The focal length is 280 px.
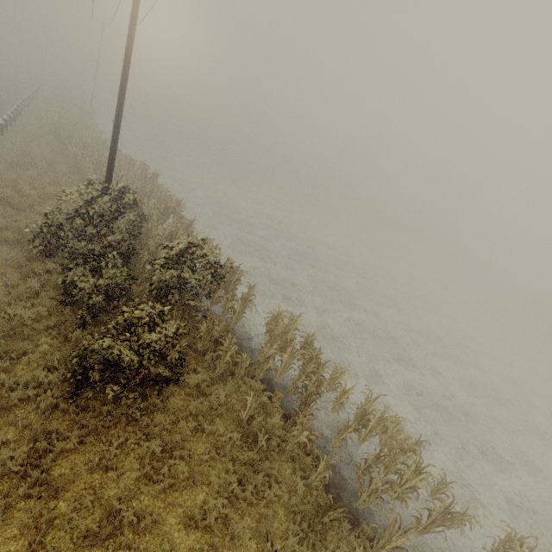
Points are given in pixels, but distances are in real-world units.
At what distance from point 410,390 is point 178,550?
11713 millimetres

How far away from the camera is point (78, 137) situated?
24031 millimetres

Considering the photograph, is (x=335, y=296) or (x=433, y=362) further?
(x=335, y=296)

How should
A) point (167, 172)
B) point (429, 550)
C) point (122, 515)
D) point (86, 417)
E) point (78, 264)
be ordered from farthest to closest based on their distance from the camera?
point (167, 172) > point (78, 264) > point (429, 550) > point (86, 417) > point (122, 515)

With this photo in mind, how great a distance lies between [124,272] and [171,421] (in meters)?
5.17

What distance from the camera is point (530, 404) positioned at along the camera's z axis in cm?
1695

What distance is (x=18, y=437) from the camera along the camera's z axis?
19.9ft

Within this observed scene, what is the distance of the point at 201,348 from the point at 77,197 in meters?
7.79

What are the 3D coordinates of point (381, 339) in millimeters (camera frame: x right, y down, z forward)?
(6460, 3876, 16875)

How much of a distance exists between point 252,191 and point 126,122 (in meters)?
34.2

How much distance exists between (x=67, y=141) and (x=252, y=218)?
55.6 ft

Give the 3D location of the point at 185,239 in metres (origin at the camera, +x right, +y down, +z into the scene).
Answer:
(-3.57, -1.44, 10.83)

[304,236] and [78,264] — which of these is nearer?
[78,264]

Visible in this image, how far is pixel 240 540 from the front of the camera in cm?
618

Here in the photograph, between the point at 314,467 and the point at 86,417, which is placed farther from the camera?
the point at 314,467

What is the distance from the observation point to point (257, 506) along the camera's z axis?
6852 mm

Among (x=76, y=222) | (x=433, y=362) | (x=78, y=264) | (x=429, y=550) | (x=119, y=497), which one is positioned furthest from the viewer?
(x=433, y=362)

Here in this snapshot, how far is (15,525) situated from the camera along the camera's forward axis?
16.2 feet

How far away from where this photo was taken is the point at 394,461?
7922mm

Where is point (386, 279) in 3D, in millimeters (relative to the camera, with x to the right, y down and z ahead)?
(11137, 390, 27734)
